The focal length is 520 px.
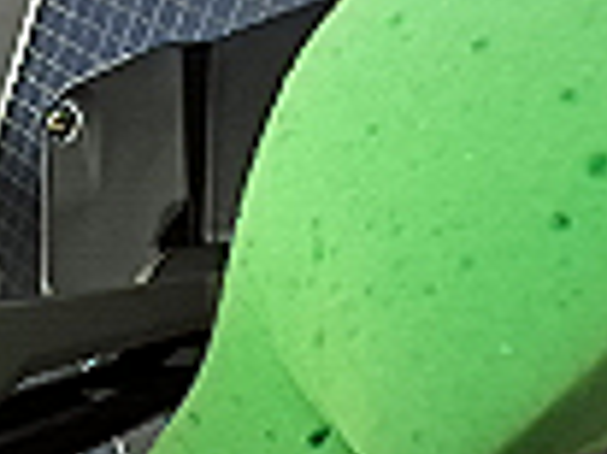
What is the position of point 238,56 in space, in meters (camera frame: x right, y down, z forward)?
(-0.073, -0.193, 0.593)

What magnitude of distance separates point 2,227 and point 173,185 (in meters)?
0.808

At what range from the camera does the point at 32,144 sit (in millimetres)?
1105

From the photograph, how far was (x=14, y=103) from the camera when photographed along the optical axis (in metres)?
1.138

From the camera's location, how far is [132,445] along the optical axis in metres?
0.526

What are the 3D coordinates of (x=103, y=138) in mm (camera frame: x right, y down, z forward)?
(-237, -104, 618)

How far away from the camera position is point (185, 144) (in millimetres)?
567

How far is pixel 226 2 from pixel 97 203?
1.490ft

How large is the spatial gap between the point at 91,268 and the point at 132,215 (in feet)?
0.294

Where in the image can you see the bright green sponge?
[492, 238]

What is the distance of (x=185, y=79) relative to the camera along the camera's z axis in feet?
1.897

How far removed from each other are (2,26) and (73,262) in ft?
2.373

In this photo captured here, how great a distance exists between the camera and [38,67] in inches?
43.38

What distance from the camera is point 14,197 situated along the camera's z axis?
1143 mm

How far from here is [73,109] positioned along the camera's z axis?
0.634 metres
